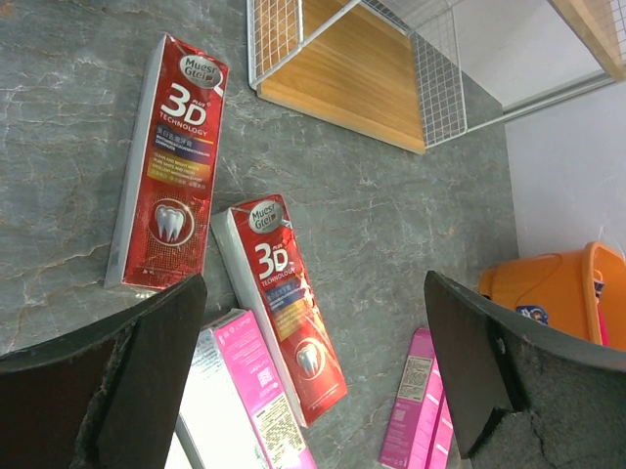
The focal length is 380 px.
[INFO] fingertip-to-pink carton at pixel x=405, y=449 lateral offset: 9.6 centimetres right
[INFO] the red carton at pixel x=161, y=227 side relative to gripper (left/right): Left
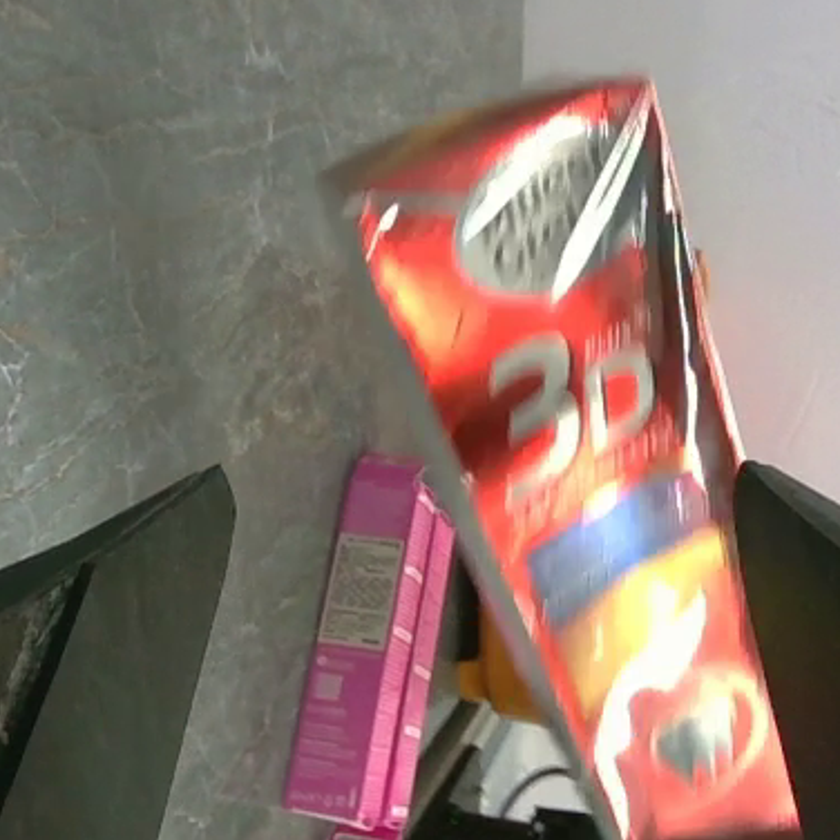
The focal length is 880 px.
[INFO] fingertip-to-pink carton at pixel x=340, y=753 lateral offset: 6.7 centimetres left
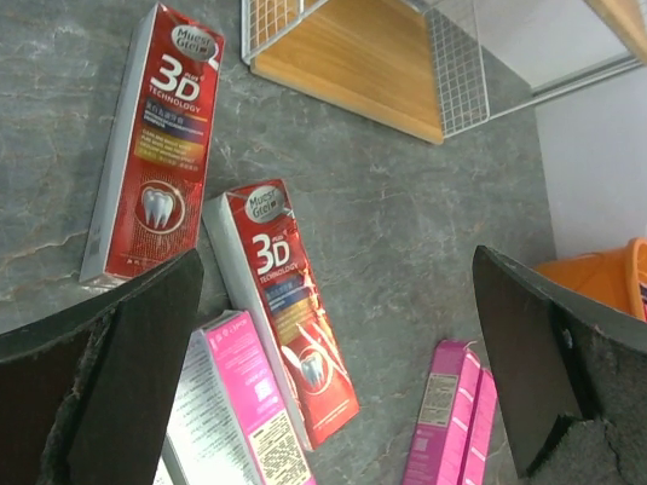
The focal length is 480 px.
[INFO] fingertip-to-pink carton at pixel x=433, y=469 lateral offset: 8.6 centimetres right
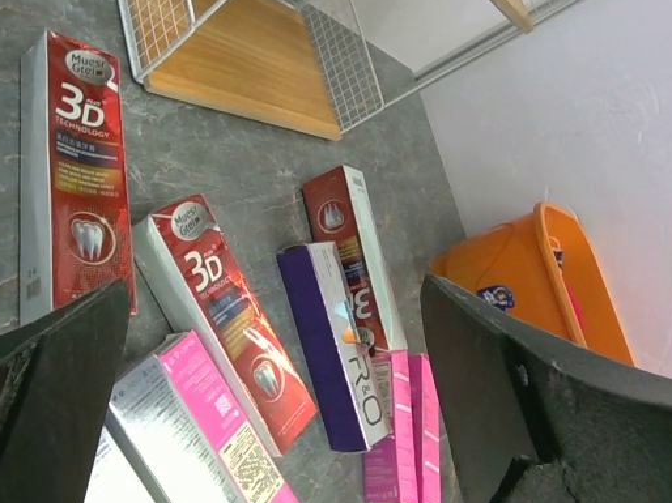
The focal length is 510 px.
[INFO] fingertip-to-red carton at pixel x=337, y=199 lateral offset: 6.3 centimetres right
